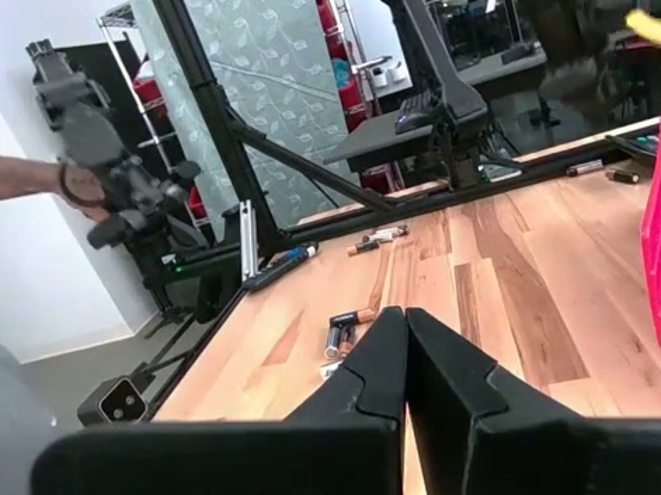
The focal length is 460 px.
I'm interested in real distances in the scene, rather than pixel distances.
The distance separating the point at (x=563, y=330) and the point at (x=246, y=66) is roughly 2.23 meters.
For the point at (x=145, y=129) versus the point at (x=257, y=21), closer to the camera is the point at (x=257, y=21).
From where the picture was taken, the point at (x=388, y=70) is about 2.92 meters away.
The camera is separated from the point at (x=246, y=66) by 2.28 meters.
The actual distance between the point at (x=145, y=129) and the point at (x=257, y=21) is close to 0.97 meters.
